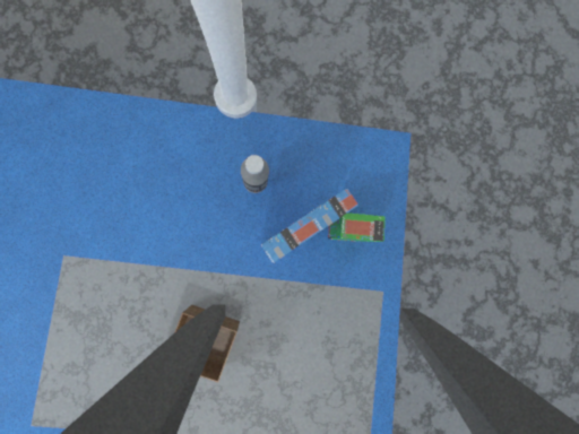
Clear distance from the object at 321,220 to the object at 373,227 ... 0.9 cm
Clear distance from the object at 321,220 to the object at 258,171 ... 9.4 cm
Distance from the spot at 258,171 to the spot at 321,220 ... 15.4 cm
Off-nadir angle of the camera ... 7 deg
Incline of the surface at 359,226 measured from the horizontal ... 0 deg
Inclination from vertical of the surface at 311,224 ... 90 deg
